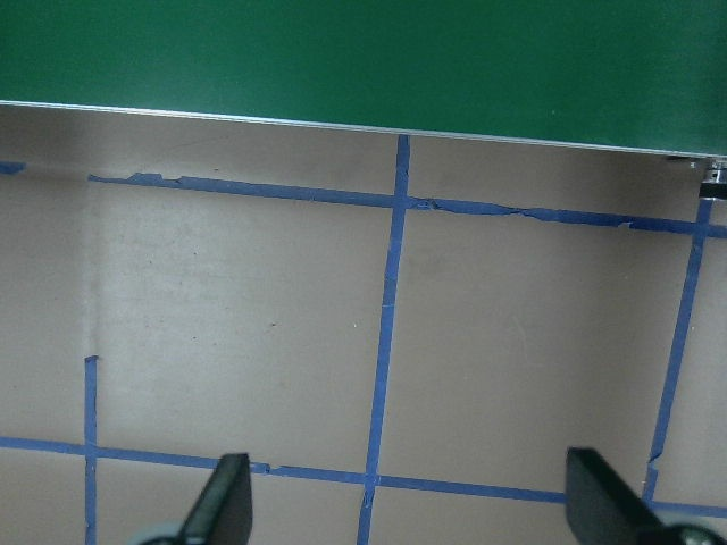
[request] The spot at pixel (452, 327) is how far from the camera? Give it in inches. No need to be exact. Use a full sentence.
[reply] The estimated depth of the spot at pixel (452, 327) from the camera is 17 in.
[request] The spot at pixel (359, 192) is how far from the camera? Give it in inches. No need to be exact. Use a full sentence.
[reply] The estimated depth of the spot at pixel (359, 192) from the camera is 16 in.
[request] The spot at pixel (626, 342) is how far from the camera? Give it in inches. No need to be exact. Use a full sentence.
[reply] The estimated depth of the spot at pixel (626, 342) from the camera is 17 in.
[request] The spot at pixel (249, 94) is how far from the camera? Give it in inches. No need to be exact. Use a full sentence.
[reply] The estimated depth of the spot at pixel (249, 94) from the camera is 13 in.
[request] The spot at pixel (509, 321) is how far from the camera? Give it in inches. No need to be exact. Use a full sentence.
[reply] The estimated depth of the spot at pixel (509, 321) from the camera is 17 in.
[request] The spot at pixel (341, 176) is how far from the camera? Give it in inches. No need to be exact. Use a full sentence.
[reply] The estimated depth of the spot at pixel (341, 176) from the camera is 16 in.
